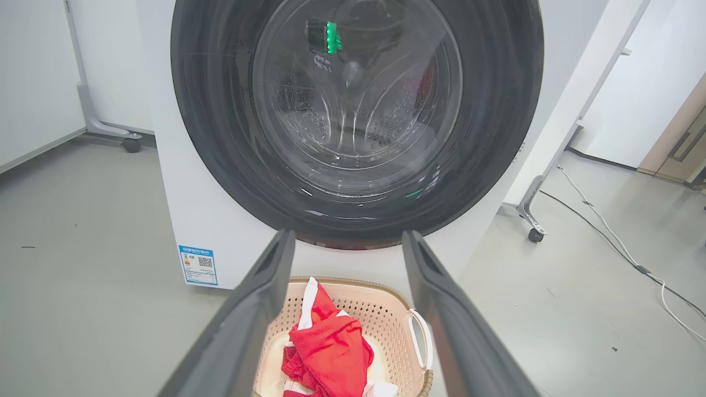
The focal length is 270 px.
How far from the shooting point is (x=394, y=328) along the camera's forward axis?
18.61 inches

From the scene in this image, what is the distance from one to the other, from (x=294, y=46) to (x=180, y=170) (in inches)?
9.82

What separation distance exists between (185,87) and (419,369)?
492 millimetres

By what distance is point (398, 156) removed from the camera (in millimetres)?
412

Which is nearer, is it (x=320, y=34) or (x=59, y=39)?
(x=320, y=34)

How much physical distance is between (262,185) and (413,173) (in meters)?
0.23

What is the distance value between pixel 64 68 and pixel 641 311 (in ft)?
6.05

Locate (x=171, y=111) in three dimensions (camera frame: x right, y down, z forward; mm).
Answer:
(-235, -104, 344)

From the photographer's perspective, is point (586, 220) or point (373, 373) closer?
point (373, 373)

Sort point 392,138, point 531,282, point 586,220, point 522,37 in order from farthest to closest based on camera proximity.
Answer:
point 586,220 > point 531,282 > point 392,138 > point 522,37

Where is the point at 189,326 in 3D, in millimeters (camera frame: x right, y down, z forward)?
(-303, 252, 492)

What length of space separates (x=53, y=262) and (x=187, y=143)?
0.46 metres

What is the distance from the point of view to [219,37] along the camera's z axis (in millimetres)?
287

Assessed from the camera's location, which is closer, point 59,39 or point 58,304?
point 58,304

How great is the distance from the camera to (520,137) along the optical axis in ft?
1.08

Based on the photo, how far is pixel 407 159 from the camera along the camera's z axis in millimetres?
408

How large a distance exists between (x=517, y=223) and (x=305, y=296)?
0.82 m

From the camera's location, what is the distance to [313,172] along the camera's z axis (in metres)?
0.42

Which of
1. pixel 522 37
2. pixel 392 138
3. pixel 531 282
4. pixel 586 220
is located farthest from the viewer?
pixel 586 220

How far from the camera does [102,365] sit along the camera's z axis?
0.40 metres

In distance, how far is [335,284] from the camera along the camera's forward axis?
1.606 feet

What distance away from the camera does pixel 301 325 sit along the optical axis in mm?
426

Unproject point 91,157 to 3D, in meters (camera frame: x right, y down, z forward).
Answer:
(-0.835, -0.108, 0.831)
